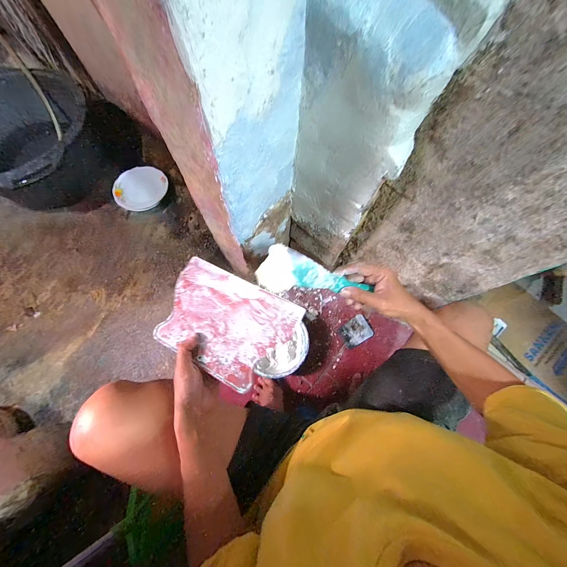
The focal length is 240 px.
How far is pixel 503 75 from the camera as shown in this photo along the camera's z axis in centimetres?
25.6

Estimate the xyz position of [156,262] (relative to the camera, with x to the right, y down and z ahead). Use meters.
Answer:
(-0.469, -0.077, 0.903)

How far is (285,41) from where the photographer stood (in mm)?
280

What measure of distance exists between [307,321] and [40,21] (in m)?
1.425

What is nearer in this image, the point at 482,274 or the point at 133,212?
the point at 482,274

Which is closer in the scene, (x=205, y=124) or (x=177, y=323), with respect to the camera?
(x=205, y=124)

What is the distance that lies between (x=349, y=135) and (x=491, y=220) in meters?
0.256

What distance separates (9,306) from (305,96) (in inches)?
44.51

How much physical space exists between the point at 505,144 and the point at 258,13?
1.031ft

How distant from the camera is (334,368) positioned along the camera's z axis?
0.763 m

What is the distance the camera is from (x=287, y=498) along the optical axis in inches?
11.67

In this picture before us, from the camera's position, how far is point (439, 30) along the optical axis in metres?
0.251

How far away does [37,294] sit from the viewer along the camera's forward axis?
861 millimetres

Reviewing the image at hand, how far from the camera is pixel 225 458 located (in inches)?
15.03

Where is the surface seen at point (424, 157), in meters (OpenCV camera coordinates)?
(0.217, -0.194, 0.375)

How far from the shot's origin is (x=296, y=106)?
0.384 metres

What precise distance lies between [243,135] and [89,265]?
2.970 ft

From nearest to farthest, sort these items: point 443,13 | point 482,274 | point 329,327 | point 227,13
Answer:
point 227,13 → point 443,13 → point 482,274 → point 329,327

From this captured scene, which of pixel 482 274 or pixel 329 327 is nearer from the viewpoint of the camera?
pixel 482 274

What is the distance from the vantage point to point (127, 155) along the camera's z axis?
1.081 meters

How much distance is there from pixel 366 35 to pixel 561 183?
0.288m

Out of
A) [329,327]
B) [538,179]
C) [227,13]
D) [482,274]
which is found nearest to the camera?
[227,13]

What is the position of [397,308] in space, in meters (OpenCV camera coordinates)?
(0.166, 0.036, 0.355)
